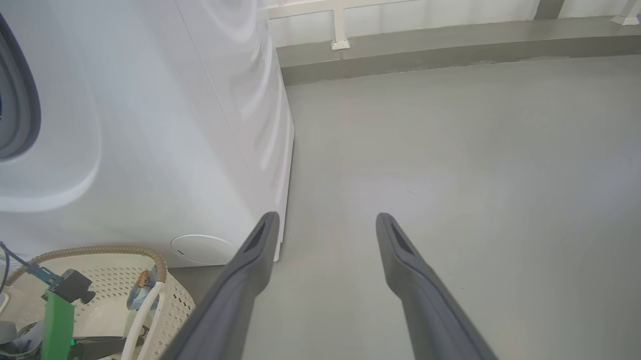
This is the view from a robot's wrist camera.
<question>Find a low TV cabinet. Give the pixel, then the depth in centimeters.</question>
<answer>Not in this picture.</answer>
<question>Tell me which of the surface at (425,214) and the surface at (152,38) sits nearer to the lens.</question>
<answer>The surface at (152,38).</answer>
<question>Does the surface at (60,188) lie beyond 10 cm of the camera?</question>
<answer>Yes.</answer>
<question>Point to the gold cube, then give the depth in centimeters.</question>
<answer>Not visible.</answer>
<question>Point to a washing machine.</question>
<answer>(149,124)</answer>
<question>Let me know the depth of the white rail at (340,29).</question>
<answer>90 cm.</answer>
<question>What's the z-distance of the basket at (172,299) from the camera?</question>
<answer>33 cm.</answer>
